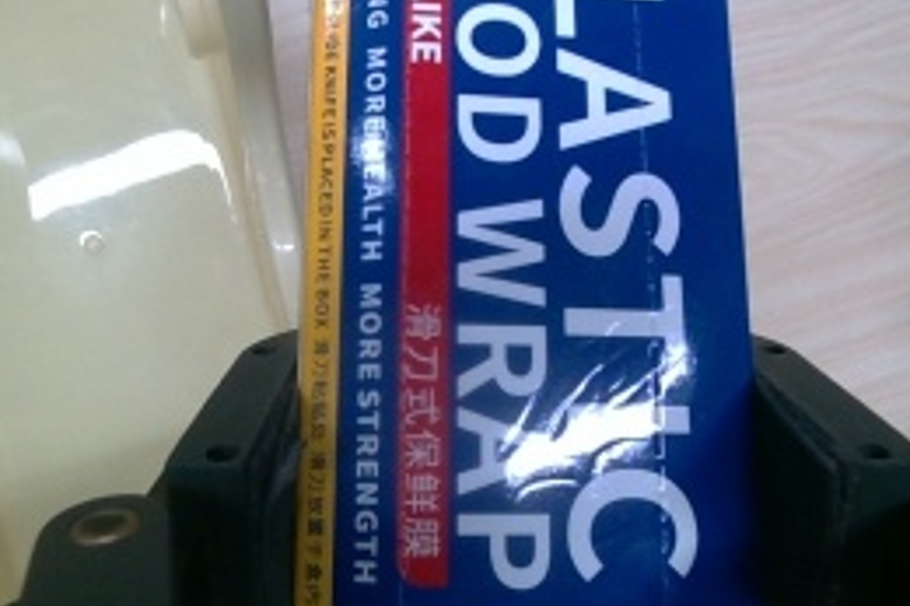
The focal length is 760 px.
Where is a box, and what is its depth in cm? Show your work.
Location: (568, 267)
Edge pixels: (299, 336), (747, 336)
Apparent size = 747 - 299 = 448 px
Real size ~ 5.4 cm
Distance from the camera = focal length * real size / apparent size = 760 * 5.4 / 448 = 9.2 cm
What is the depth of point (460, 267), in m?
0.091
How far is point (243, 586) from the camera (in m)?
0.073
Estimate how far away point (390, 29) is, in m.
0.097
